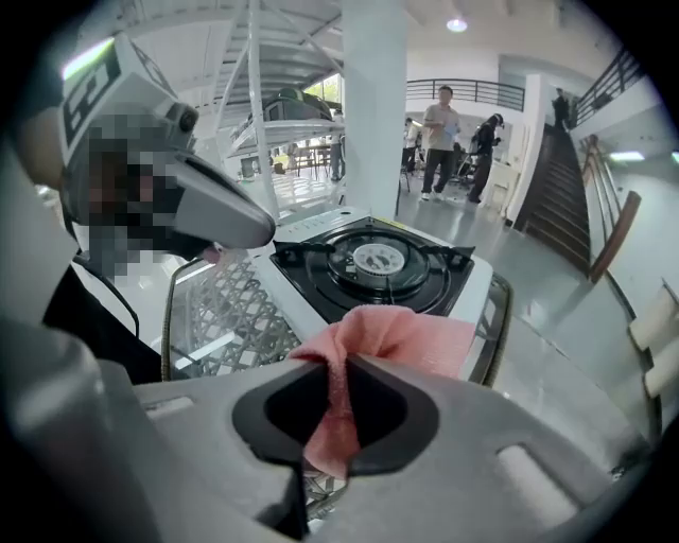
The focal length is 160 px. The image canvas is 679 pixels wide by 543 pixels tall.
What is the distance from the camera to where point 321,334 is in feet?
0.364

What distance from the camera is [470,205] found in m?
2.069

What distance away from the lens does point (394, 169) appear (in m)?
0.799

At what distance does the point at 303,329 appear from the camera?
0.132m

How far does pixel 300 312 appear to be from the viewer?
0.145 metres

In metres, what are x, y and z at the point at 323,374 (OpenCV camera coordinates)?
(-0.012, 0.065, 0.090)

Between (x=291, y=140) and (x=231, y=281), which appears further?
(x=291, y=140)

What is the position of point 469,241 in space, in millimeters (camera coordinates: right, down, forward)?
(1269, -309, 1322)

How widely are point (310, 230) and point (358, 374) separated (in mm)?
237

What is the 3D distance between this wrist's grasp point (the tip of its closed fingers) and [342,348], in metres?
0.007

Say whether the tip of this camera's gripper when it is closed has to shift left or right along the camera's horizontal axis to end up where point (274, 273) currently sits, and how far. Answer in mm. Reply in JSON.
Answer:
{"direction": "left", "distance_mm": 77}

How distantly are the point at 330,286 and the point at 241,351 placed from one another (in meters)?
0.175

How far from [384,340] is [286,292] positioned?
109mm

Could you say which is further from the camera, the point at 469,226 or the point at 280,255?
the point at 469,226

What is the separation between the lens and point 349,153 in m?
0.744

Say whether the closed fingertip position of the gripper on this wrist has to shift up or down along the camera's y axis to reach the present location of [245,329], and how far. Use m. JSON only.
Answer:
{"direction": "down", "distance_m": 0.041}

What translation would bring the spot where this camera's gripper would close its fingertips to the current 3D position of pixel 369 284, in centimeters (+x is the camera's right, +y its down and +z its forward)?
(3.7, -4.0, 6.3)

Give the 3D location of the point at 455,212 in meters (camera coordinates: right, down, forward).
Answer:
(1.550, -0.814, 1.827)

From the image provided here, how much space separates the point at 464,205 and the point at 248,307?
9.859 ft

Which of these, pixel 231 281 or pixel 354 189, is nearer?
pixel 231 281

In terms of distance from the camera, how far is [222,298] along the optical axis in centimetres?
27.8

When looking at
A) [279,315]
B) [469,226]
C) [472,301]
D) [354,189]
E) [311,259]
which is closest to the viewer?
[472,301]

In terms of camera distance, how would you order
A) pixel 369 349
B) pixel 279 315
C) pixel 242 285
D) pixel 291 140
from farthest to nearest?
1. pixel 291 140
2. pixel 242 285
3. pixel 279 315
4. pixel 369 349

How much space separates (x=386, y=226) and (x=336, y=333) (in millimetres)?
233

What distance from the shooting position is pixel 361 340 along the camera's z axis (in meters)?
0.112

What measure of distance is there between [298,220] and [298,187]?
82.3 centimetres

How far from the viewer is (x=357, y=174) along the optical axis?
794 mm
